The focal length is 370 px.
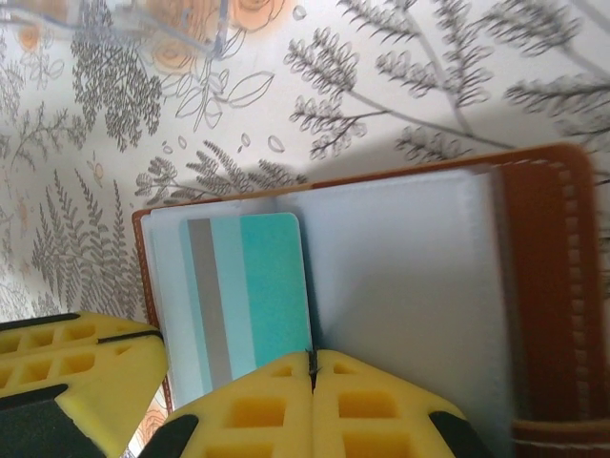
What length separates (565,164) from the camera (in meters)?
0.069

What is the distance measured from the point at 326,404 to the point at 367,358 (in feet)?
0.084

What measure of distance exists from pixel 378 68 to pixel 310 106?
0.022 metres

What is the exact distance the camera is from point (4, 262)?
308 millimetres

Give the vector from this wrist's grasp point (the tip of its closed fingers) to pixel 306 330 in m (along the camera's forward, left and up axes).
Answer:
(0.003, 0.002, 0.009)

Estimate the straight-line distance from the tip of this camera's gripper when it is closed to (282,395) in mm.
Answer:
25

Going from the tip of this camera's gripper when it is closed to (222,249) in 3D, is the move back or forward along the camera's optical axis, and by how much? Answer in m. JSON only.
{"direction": "forward", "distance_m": 0.018}

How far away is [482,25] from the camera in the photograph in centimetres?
7.7

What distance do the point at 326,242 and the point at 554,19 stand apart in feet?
0.210

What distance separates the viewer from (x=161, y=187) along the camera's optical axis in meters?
0.154

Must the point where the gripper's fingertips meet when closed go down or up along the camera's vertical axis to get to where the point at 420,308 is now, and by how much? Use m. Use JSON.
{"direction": "up", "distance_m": 0.019}

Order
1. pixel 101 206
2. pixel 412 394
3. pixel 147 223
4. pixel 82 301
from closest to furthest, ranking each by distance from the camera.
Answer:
pixel 412 394, pixel 147 223, pixel 101 206, pixel 82 301

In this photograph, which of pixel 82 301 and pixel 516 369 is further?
pixel 82 301

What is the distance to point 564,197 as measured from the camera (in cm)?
7.0

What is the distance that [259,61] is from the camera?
0.114m

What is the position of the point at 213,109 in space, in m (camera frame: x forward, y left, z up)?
(0.129, 0.033, 0.041)

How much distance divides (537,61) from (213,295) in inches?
4.04

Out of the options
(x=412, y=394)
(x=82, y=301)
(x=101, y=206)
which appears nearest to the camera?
(x=412, y=394)

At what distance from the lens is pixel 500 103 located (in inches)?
3.01

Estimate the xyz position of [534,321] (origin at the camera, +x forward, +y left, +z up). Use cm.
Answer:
(7.4, -4.5, -1.9)

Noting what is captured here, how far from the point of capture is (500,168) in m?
0.074

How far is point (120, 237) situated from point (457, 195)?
16.3cm

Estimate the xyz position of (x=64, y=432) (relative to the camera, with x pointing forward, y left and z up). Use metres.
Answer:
(0.116, 0.077, -0.064)

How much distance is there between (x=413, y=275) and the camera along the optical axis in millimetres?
79

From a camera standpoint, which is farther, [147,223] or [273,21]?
[147,223]

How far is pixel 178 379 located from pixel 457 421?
115 millimetres
